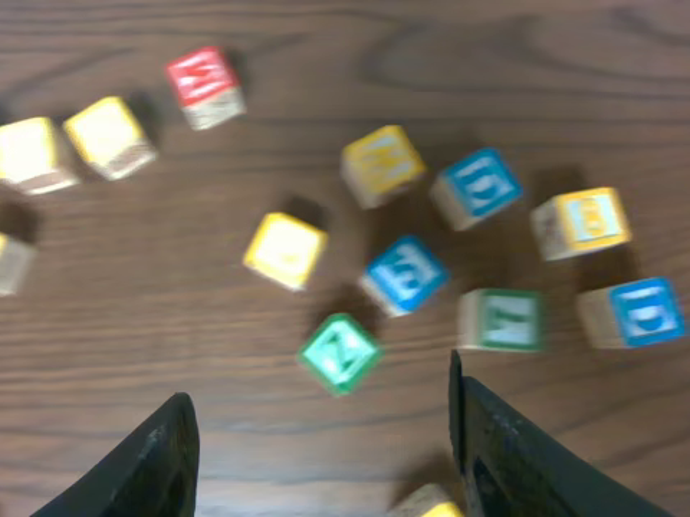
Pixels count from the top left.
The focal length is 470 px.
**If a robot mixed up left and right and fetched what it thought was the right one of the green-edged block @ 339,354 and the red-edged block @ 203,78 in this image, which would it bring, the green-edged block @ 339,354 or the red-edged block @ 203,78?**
The red-edged block

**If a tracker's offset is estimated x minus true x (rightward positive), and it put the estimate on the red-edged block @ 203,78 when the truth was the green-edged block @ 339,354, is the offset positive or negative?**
Negative

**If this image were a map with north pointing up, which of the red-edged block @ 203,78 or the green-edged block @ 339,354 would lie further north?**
The red-edged block

